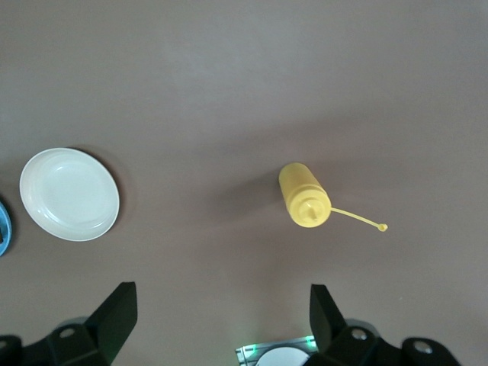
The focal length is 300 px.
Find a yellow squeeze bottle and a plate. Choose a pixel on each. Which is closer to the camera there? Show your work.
Yellow squeeze bottle: pixel (309, 206), depth ≈ 41.5 cm
Plate: pixel (69, 191), depth ≈ 60.3 cm
Depths: 41.5 < 60.3
Answer: yellow squeeze bottle
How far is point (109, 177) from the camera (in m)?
0.586
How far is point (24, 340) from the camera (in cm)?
73.2
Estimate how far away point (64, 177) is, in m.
0.594
